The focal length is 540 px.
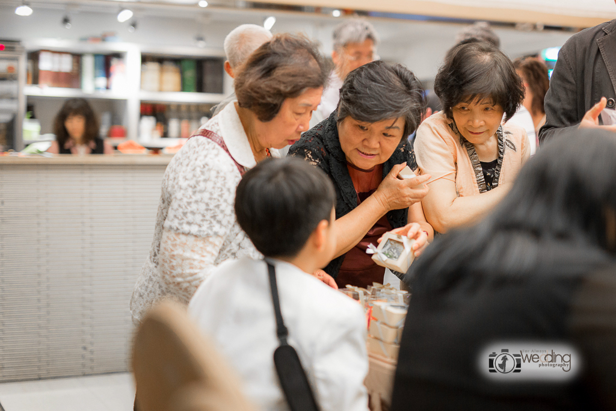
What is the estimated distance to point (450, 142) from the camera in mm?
1998

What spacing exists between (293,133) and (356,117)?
25 cm

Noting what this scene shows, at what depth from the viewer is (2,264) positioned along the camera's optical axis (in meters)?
3.32

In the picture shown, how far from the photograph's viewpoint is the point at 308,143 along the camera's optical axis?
6.29 feet

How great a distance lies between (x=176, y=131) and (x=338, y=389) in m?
6.01

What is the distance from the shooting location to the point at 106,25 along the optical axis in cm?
672

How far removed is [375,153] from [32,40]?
5751mm

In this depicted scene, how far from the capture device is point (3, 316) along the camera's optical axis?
332 centimetres

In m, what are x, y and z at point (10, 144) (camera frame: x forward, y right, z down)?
(6.18, -3.38, -0.69)

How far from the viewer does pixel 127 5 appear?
211 inches

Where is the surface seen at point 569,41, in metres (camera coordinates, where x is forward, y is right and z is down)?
(2.16, 1.04, -0.65)

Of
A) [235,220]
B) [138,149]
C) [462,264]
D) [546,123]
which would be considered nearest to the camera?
[462,264]

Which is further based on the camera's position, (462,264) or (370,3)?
(370,3)

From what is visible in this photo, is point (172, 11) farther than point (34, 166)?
Yes

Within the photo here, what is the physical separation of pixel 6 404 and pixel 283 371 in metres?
2.80

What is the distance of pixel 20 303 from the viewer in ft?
11.0

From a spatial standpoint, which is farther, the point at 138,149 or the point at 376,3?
the point at 376,3

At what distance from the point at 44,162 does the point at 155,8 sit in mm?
3360

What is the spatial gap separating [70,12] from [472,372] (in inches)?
268

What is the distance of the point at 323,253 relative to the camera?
1.31 metres

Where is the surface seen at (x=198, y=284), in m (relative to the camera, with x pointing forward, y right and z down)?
(1.43, -0.29, 0.21)

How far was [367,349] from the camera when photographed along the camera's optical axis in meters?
1.37

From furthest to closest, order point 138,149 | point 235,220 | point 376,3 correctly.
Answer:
point 376,3 → point 138,149 → point 235,220
